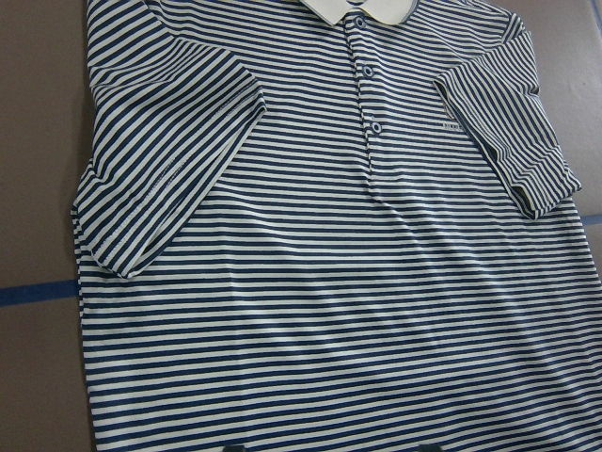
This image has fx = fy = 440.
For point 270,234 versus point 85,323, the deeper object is point 270,234.
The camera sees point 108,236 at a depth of 26.1 cm.
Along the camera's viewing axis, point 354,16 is 38.1 cm out.
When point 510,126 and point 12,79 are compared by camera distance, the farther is point 510,126.
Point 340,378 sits 30.5 cm from the camera.
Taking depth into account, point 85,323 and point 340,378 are 16.8 cm apart.
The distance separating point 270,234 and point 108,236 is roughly 10.5 cm.
